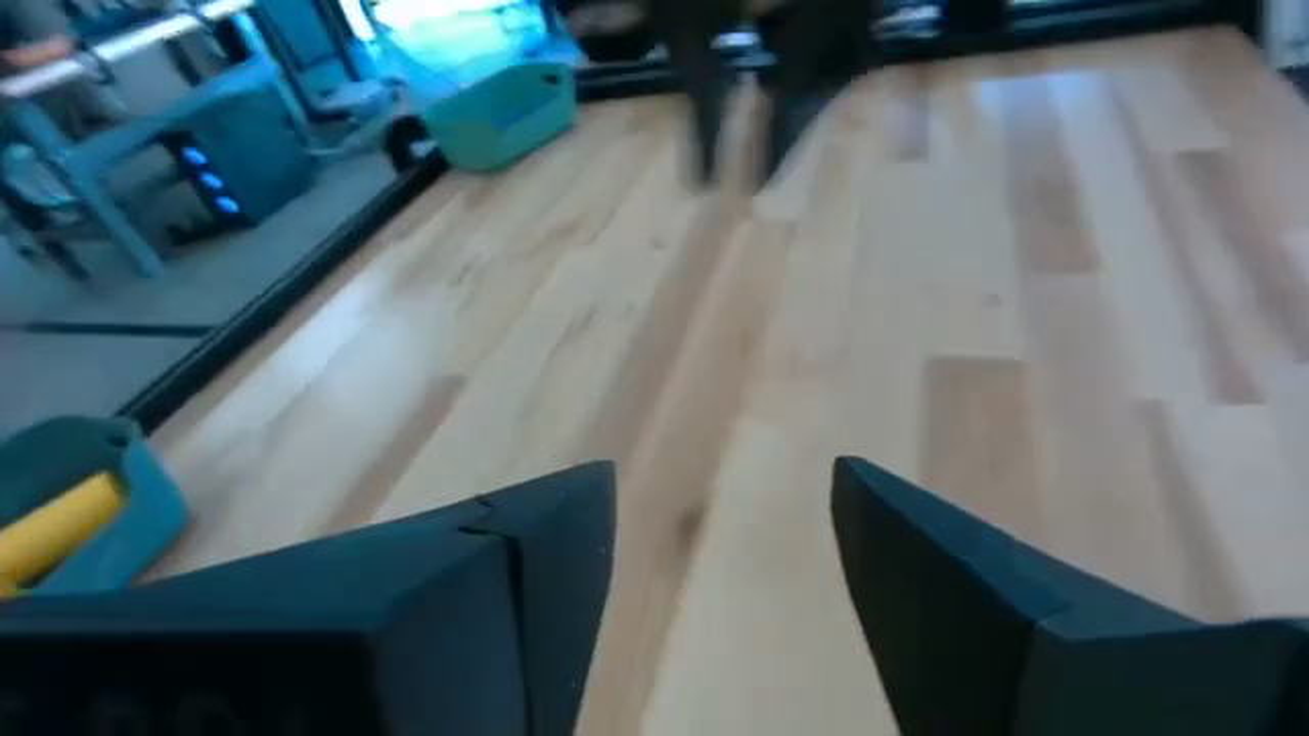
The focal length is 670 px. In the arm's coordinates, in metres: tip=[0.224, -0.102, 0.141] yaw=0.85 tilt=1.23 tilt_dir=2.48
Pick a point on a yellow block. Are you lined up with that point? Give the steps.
Yellow block: pixel (43, 538)
Where the gripper would land if it went straight down: below the picture
Error right in the picture ≈ -0.375 m
Error up in the picture ≈ 0.143 m
Picture right, in the arm's axes = (cos(yaw), sin(yaw)) = (cos(0.85), sin(0.85)) = (0.660, 0.751)
Picture up, in the arm's axes = (-sin(yaw), cos(yaw)) = (-0.751, 0.660)
Move = error right * picture right + error up * picture up = -0.375 * (0.660, 0.751) + 0.143 * (-0.751, 0.660) = (-0.355, -0.187) m
Goal = tip + move = (0.224, -0.102) + (-0.355, -0.187) = (-0.131, -0.289) m
Length of the move = sqrt((-0.355)^2 + (-0.187)^2) = 0.401 m
Lined up (within 0.02 m)? 0.401 >= 0.02, so no
